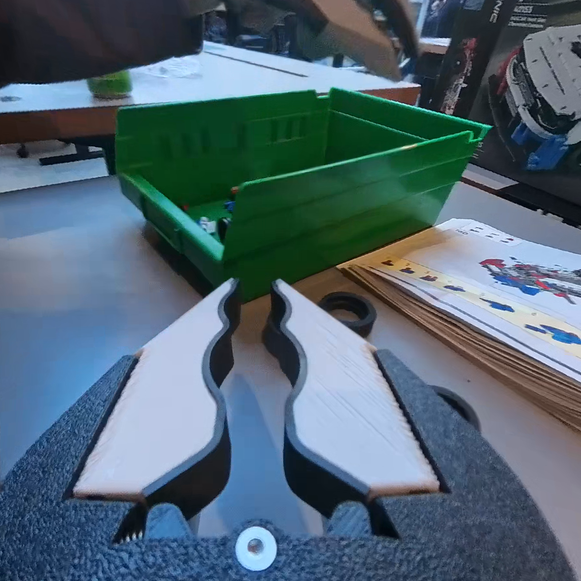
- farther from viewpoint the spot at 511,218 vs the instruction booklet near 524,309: the spot at 511,218
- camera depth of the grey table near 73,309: 0.263 m
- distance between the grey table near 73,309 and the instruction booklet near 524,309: 0.332 m
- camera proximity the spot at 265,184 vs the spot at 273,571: the spot at 273,571
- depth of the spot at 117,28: 0.278 m
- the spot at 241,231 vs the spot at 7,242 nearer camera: the spot at 241,231
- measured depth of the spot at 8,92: 0.468 m
